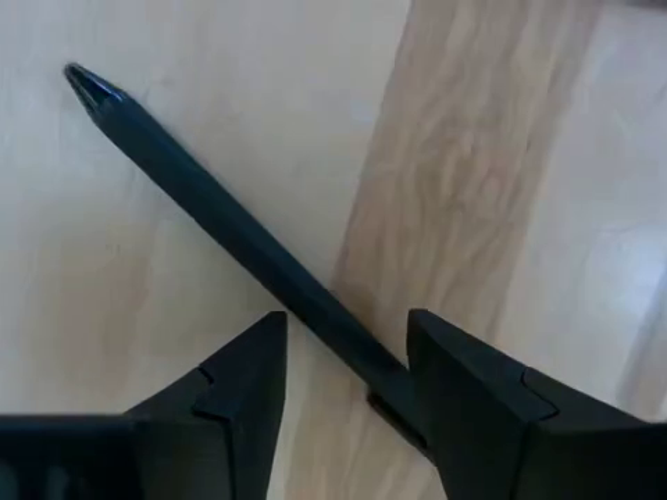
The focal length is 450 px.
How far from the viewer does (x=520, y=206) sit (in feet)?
0.39

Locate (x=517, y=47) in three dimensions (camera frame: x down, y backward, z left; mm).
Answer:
(-49, -112, -45)

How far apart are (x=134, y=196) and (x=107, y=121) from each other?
0.02m

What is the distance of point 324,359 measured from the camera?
11.7 centimetres

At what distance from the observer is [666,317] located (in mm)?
133

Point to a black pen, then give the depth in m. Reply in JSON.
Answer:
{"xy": [181, 181], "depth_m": 0.101}

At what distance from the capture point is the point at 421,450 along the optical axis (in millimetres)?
125

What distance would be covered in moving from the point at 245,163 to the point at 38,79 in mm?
48

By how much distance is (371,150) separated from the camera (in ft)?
0.36

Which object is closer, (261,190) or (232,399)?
(232,399)

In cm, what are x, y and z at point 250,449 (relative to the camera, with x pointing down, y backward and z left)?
(3.1, -6.9, 1.3)

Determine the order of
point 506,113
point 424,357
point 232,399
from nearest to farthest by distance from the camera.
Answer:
point 232,399 < point 424,357 < point 506,113

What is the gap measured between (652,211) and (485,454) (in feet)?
0.31

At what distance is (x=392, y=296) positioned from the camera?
117mm

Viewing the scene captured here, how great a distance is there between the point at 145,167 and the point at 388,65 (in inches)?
2.41

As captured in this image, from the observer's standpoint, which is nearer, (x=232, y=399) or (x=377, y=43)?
(x=232, y=399)

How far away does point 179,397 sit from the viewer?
0.208 ft

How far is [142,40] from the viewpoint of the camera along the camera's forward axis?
9.6 cm
